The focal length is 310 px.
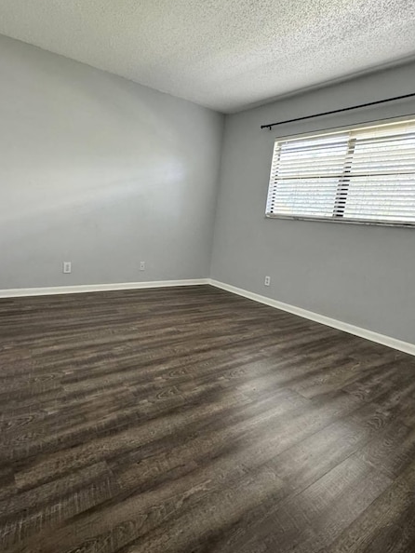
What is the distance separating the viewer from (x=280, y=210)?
4209 millimetres

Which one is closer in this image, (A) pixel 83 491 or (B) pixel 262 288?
(A) pixel 83 491

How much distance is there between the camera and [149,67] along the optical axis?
3432 millimetres

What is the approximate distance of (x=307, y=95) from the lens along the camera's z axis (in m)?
3.80

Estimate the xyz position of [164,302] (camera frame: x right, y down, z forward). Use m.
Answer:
(-0.57, 0.34, 3.91)

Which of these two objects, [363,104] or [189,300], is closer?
[363,104]

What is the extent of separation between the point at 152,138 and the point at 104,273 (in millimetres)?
1921

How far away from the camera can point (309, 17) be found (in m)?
2.43

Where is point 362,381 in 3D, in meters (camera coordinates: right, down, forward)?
(1.16, 0.80, 2.38)

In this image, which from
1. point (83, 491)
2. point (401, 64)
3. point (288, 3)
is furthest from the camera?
point (401, 64)

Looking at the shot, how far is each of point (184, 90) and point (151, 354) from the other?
343 cm

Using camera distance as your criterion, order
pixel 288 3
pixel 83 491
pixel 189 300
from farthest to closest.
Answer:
pixel 189 300, pixel 288 3, pixel 83 491

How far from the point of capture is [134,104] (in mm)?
3936

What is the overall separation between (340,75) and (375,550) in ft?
12.6

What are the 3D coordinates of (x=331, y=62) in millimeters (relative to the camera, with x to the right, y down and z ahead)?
(1168, -2028, 3074)

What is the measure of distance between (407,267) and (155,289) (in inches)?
121

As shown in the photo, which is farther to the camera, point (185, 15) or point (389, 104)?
point (389, 104)

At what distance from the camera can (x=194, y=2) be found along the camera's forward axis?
7.61ft

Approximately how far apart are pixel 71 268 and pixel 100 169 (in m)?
1.29

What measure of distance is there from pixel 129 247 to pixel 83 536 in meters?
3.55

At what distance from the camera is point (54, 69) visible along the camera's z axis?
3292 mm

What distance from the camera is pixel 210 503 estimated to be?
1208mm

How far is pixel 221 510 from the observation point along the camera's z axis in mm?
1180
